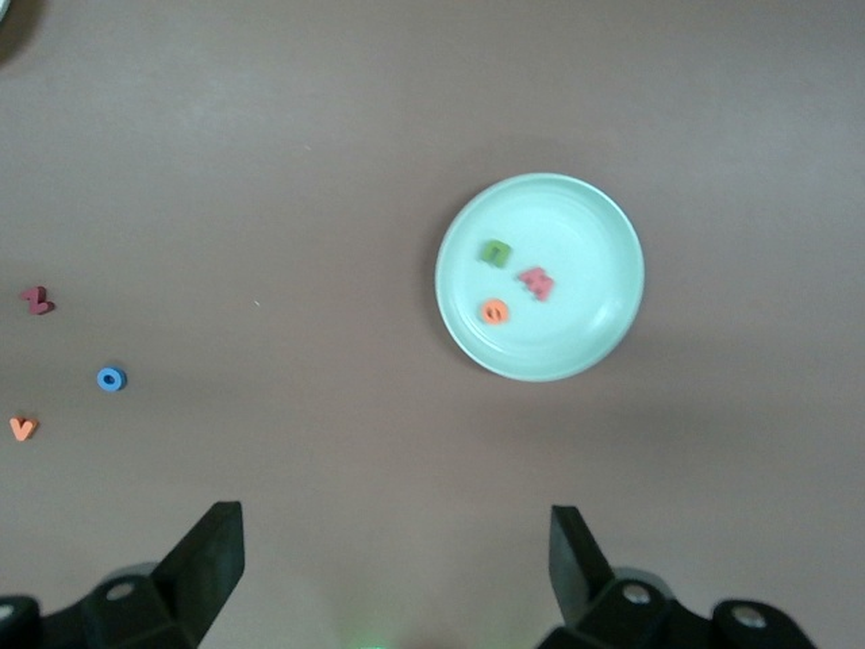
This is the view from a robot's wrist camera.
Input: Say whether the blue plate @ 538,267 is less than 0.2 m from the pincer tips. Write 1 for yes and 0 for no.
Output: 0
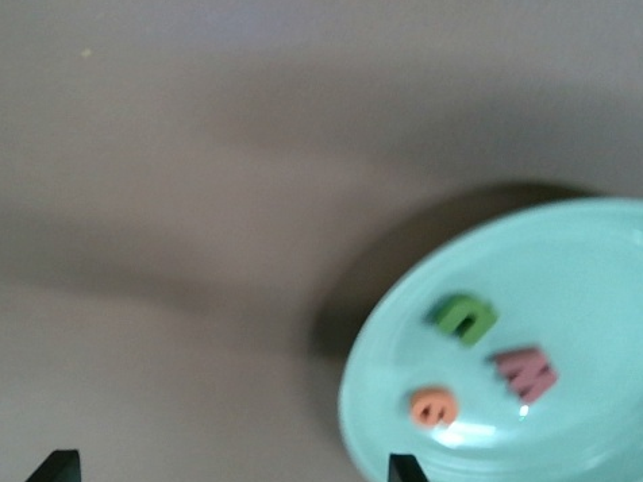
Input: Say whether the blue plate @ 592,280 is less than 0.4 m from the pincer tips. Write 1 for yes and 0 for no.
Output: 1
